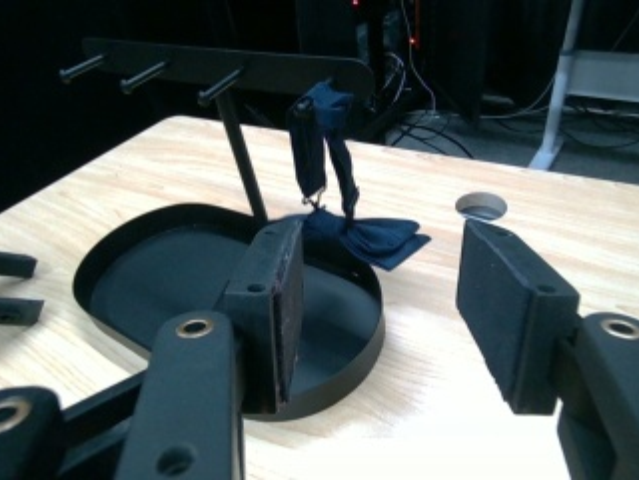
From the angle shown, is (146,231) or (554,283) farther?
(146,231)

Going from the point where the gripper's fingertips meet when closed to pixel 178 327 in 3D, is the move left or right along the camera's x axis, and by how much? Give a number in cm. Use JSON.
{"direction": "left", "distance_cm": 3.8}

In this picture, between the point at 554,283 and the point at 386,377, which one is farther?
the point at 386,377

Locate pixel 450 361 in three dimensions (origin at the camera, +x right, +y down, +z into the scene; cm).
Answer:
(9.2, 8.5, 30.0)

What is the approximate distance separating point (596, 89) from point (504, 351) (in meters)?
1.678

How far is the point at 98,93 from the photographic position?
1.208 meters

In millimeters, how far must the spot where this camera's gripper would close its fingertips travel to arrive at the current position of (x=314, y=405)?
197

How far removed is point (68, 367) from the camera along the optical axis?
36.0 cm

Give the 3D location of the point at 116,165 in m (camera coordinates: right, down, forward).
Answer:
(-0.288, -0.107, 0.636)

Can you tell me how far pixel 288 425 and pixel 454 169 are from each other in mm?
333

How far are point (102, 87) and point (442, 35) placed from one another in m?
1.289

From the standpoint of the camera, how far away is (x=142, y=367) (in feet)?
1.135

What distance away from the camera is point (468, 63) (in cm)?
154.5

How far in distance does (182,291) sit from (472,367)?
257 mm

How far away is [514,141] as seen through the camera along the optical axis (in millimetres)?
1756

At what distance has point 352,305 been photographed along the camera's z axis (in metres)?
0.353

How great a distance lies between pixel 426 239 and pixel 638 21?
5.935 ft

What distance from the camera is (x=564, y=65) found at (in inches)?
54.30

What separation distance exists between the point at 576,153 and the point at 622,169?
0.582 ft

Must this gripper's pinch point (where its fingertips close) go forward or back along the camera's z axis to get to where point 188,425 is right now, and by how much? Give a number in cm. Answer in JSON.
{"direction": "back", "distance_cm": 6.1}

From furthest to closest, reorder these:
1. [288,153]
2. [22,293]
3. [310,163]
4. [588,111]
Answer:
[588,111] → [288,153] → [22,293] → [310,163]

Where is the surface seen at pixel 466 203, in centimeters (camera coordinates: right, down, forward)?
(15.5, -3.9, 44.9)

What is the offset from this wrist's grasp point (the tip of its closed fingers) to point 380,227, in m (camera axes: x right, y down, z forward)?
(0.025, -0.015, 0.174)

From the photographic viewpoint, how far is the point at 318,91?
0.782 feet

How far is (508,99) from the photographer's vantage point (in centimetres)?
195.2

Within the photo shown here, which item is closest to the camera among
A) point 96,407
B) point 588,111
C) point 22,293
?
point 96,407

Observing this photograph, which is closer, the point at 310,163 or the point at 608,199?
the point at 310,163
